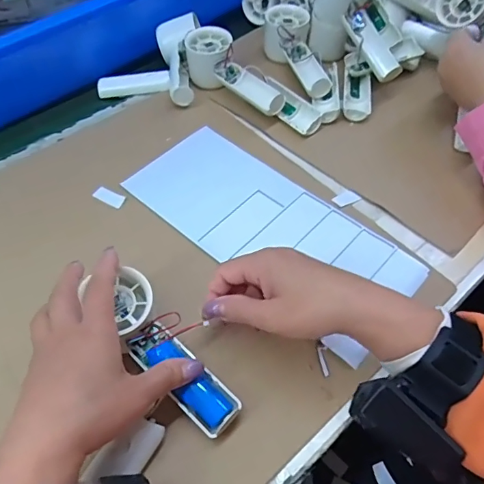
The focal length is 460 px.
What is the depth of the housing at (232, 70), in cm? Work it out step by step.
Endpoints: (185, 36), (285, 103)
Physical size ≈ 14.5 cm
Apparent size = sqrt((285 - 185)^2 + (103 - 36)^2) = 120 px
Distance = focal length * physical size / apparent size = 460 * 14.5 / 120 = 55.6 cm
